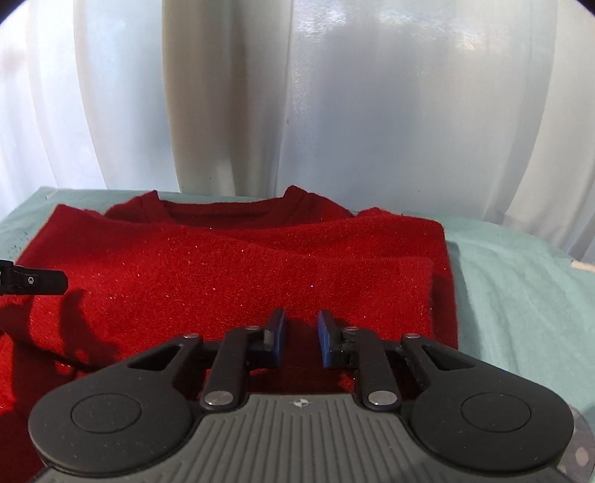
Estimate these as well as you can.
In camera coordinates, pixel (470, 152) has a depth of 0.298 meters.
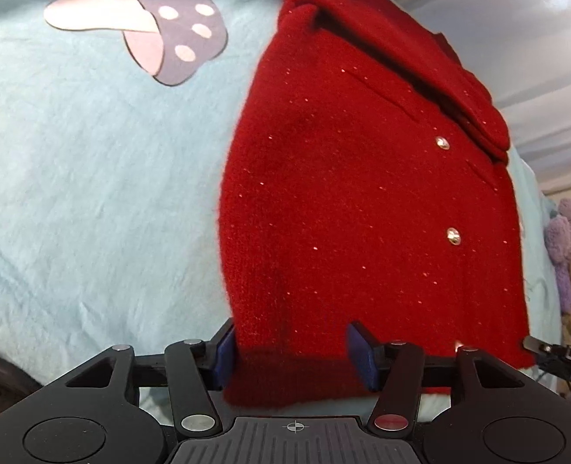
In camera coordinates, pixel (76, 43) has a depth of 0.151 meters.
